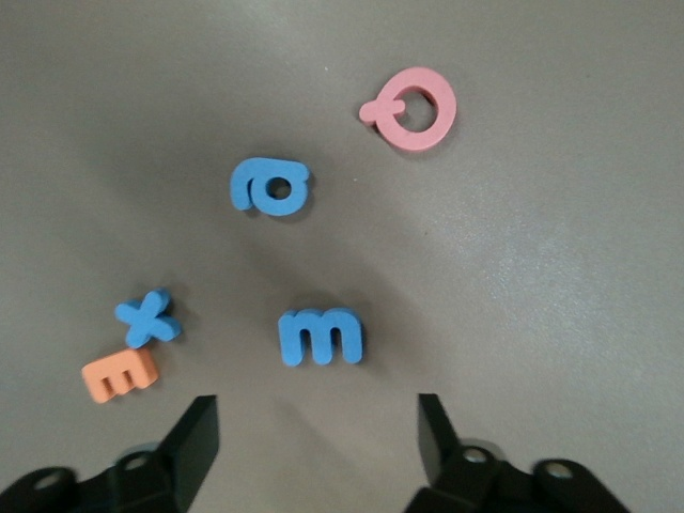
Q: Facing the camera, which way do I nudge the orange letter located at 121,377 so it gets nearer the pink letter located at 410,108, my right or left?
A: left
Q: Would a leftward swipe starting at the orange letter located at 121,377, as seen by the camera, head toward the pink letter located at 410,108?
A: no
Q: Scanning this photo from top to bottom, which of the orange letter located at 121,377 or the pink letter located at 410,108 do you reach last?
A: the orange letter
